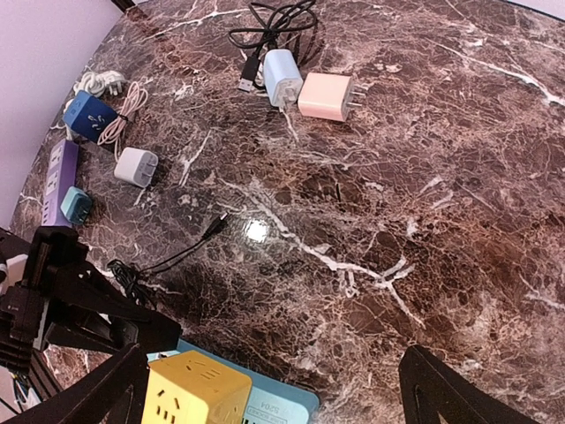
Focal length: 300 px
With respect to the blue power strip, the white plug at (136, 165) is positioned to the left in the frame.
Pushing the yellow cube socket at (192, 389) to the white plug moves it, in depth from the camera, farther
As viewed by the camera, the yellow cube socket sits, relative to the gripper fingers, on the left.
